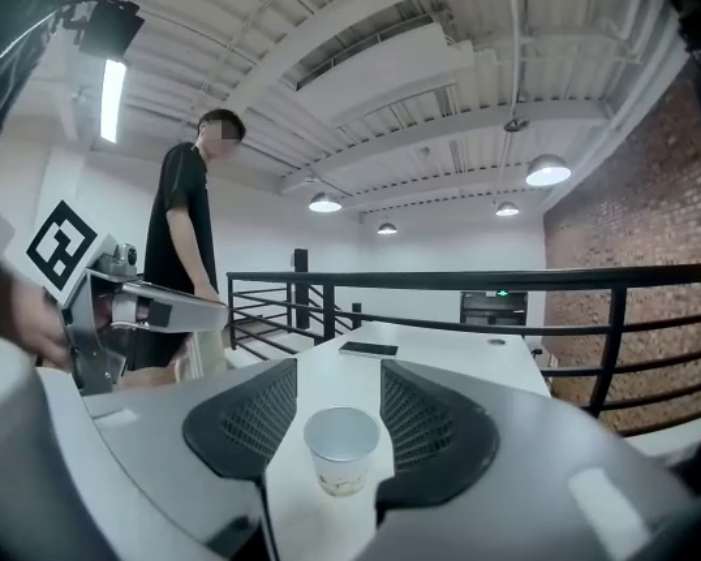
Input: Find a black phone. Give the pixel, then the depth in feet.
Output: [369, 350], 2 feet
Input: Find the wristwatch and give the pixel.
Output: not in view
